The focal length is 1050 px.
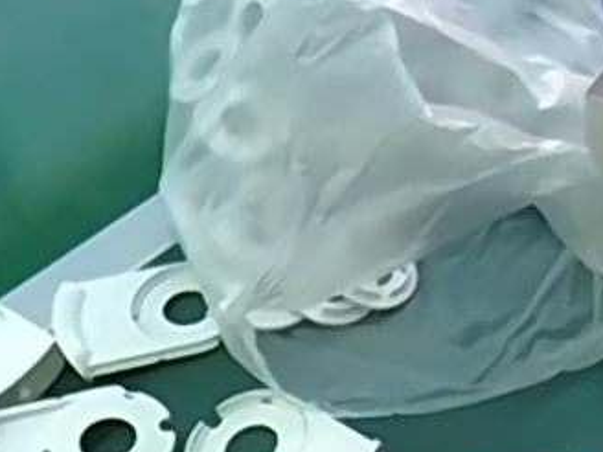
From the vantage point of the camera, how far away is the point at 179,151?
53.1 centimetres

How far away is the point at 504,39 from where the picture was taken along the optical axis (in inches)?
19.75

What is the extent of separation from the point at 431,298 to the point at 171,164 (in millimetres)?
144

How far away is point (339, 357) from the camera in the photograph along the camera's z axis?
476 millimetres

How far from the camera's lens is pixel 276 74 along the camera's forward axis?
47.5 centimetres

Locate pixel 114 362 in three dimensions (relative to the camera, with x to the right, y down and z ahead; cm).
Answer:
(-8.2, 6.2, 49.5)

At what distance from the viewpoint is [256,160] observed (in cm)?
50.4

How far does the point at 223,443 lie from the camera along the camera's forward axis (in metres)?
0.459

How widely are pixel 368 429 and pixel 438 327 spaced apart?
6.8 cm

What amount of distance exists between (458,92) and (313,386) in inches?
6.08

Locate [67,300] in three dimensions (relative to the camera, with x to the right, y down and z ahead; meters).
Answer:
(-0.108, 0.035, 0.520)

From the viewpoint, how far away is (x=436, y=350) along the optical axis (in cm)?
47.6

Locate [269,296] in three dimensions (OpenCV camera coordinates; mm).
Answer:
(-13, 31, 466)

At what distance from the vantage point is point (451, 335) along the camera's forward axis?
483mm

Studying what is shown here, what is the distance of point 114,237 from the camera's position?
1.785 feet

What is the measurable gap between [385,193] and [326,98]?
47 mm

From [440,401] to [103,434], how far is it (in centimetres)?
14.5

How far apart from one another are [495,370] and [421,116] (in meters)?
0.117
